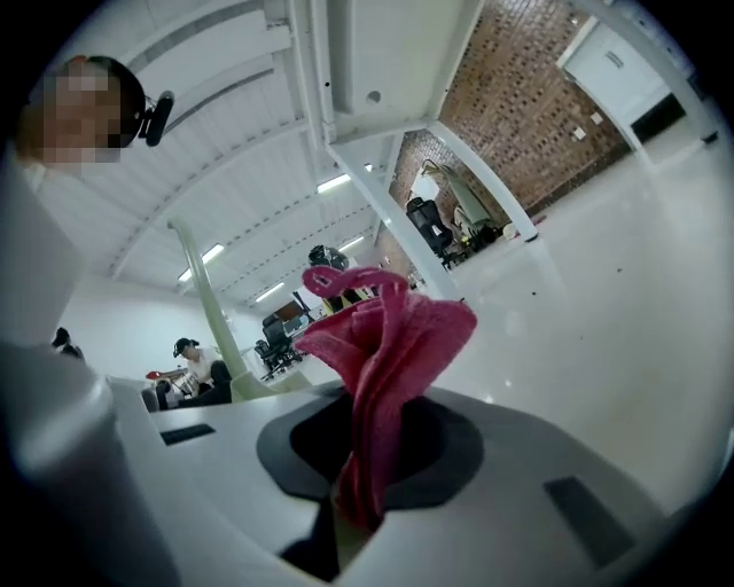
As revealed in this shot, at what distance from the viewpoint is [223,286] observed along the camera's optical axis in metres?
4.19

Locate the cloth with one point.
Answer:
(384, 343)

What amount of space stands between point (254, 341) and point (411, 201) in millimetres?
5808

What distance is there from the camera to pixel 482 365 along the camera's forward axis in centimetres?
17.4

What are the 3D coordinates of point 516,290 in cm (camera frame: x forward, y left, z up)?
(27.9, -28.5, 0.9)

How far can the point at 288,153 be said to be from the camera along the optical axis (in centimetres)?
220.6

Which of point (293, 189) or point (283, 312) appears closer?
point (293, 189)

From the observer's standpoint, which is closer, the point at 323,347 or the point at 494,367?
the point at 323,347

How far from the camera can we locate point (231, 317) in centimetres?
443.3

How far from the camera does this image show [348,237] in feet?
19.50

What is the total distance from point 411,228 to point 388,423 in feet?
1.53

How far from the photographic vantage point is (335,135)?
474mm

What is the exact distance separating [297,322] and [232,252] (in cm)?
303.1

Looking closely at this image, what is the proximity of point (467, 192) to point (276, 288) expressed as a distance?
616.6 centimetres

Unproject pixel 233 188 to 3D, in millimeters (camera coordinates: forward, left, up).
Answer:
(2149, 2265, 1769)

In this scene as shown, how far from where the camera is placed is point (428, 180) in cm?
225.4

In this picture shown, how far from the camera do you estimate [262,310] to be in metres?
6.27

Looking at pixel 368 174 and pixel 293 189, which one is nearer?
pixel 368 174
